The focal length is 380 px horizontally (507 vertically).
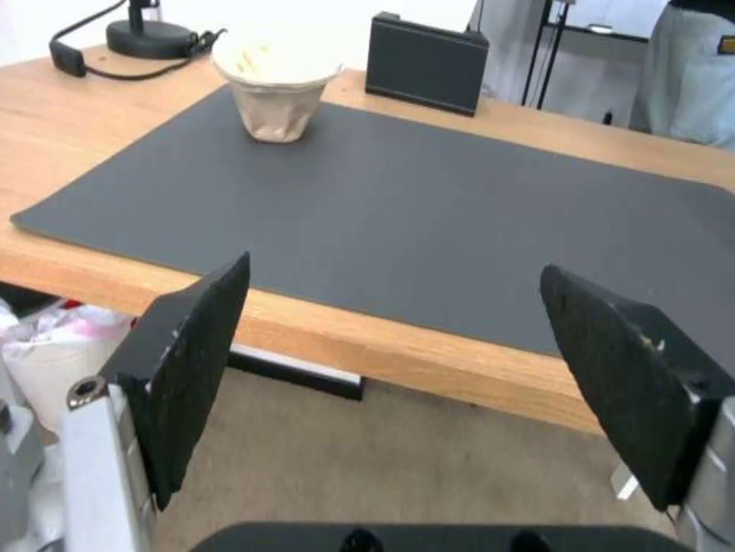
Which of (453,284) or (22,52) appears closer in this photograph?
(453,284)

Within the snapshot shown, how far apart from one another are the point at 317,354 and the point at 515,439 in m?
1.245

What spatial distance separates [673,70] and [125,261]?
129.1 centimetres

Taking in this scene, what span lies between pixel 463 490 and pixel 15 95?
1.185 meters

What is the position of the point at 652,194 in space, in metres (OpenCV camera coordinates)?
(0.369, -0.079, 0.489)

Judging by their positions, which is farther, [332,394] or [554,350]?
[332,394]

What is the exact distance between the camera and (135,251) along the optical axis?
26.2cm

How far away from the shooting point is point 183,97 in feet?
1.592

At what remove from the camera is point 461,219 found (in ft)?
1.221

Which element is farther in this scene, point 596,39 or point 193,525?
point 596,39

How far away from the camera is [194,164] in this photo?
363 millimetres

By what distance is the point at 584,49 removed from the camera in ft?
8.596

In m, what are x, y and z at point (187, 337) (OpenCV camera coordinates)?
(-0.043, 0.011, 0.090)

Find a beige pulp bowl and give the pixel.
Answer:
[276, 90]

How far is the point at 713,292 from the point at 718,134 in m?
0.915

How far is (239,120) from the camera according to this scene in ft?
1.506

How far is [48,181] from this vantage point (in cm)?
30.2

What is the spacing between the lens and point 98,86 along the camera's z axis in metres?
0.465
